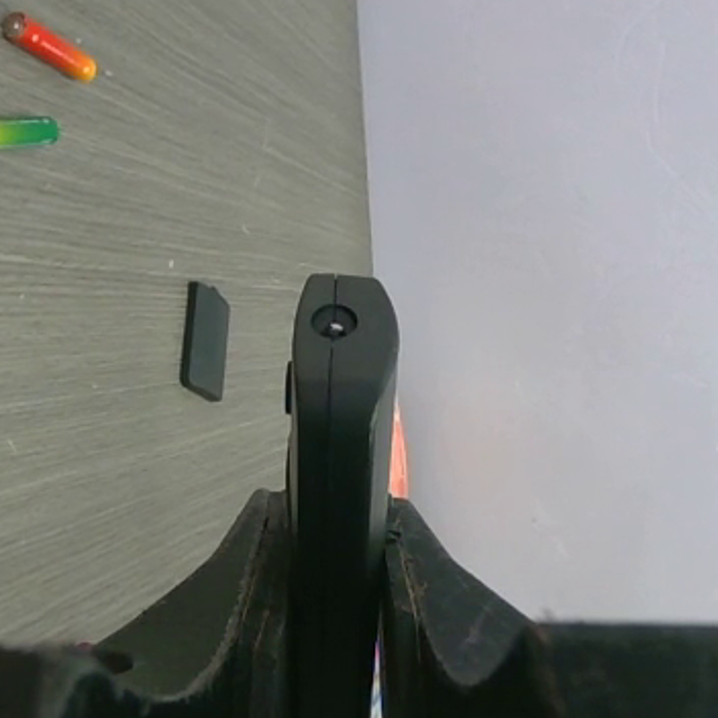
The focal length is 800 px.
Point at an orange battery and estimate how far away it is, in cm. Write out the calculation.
Pixel: (21, 31)
Edges: (4, 19), (94, 75)
Size in the image = √((94 − 4)² + (75 − 19)²) = 106 px
Physical size ≈ 4.1 cm
Depth = focal length × physical size ÷ size in the image = 800 × 4.1 ÷ 106 = 30.9 cm
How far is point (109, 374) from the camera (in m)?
0.345
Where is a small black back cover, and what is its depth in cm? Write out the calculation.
Pixel: (209, 309)
Edges: (201, 393), (209, 286)
Size in the image = √((209 − 201)² + (393 − 286)²) = 107 px
Physical size ≈ 5.9 cm
Depth = focal length × physical size ÷ size in the image = 800 × 5.9 ÷ 107 = 44.1 cm
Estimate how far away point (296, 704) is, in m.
0.115
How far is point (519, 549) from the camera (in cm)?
77.9
